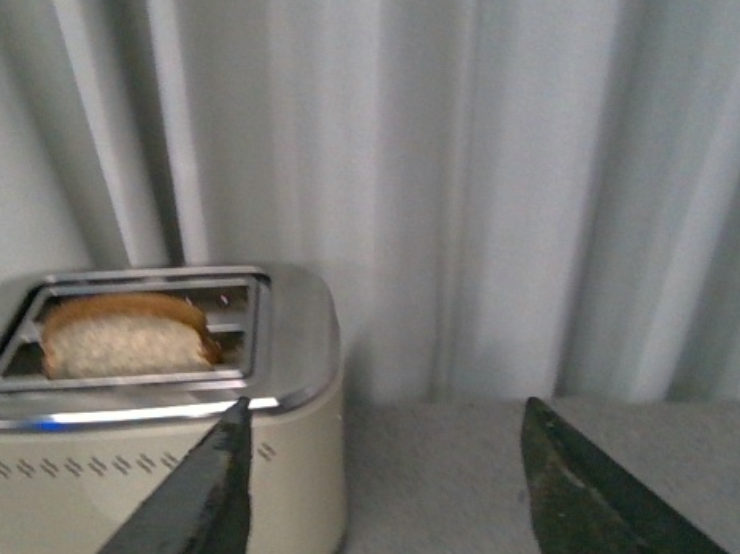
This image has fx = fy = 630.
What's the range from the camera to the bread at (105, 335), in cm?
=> 34.8 cm
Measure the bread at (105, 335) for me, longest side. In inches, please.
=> 3.6 in
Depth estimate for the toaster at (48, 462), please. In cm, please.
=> 34.7 cm
